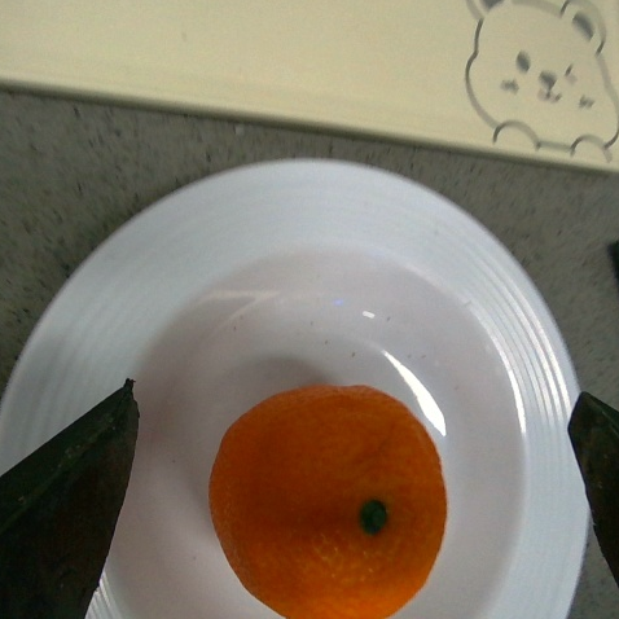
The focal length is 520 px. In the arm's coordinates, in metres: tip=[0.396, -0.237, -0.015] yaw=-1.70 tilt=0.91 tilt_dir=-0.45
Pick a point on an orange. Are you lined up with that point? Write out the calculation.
Orange: at (328, 500)
Where the gripper would land if it went straight down: (274, 430)
Error right in the picture ≈ 0.010 m
Error up in the picture ≈ -0.018 m
Picture right, in the arm's axes = (cos(yaw), sin(yaw)) = (cos(-1.70), sin(-1.70)) = (-0.129, -0.992)
Picture up, in the arm's axes = (-sin(yaw), cos(yaw)) = (0.992, -0.129)
Move = error right · picture right + error up · picture up = 0.010 · (-0.129, -0.992) + (-0.018) · (0.992, -0.129) = (-0.019, -0.008) m
Target = tip + move = (0.396, -0.237) + (-0.019, -0.008) = (0.377, -0.245) m
Length of the move = √((-0.019)² + (-0.008)²) = 0.021 m
Lined up (within 0.02 m)? 0.021 ≥ 0.02, so no
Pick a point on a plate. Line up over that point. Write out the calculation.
Plate: at (509, 334)
Where the gripper would land if it went straight down: (274, 430)
Error right in the picture ≈ 0.103 m
Error up in the picture ≈ 0.045 m
Picture right, in the arm's axes = (cos(yaw), sin(yaw)) = (cos(-1.70), sin(-1.70)) = (-0.129, -0.992)
Picture up, in the arm's axes = (-sin(yaw), cos(yaw)) = (0.992, -0.129)
Move = error right · picture right + error up · picture up = 0.103 · (-0.129, -0.992) + 0.045 · (0.992, -0.129) = (0.031, -0.108) m
Target = tip + move = (0.396, -0.237) + (0.031, -0.108) = (0.427, -0.345) m
Length of the move = √(0.031² + (-0.108)²) = 0.112 m
Lined up before moving (within 0.02 m)? 0.112 ≥ 0.02, so no
